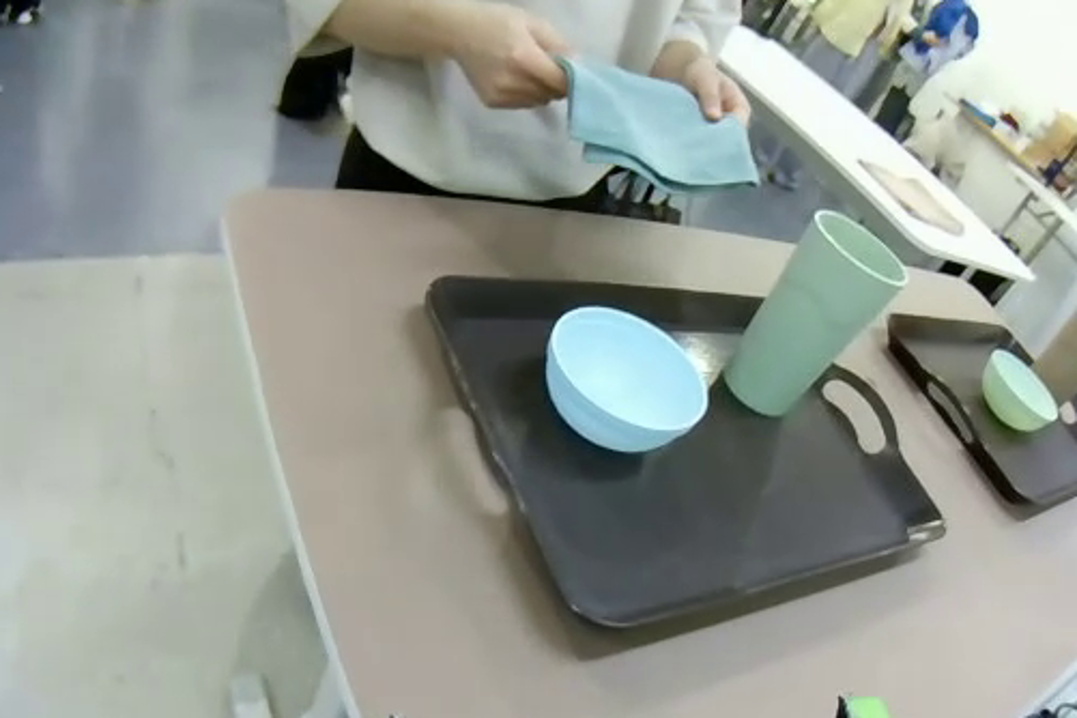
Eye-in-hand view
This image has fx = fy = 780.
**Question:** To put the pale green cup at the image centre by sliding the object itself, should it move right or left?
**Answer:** Left.

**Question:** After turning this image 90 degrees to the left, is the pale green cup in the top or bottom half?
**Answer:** Top.

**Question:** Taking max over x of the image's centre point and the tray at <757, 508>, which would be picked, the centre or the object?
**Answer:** The object.

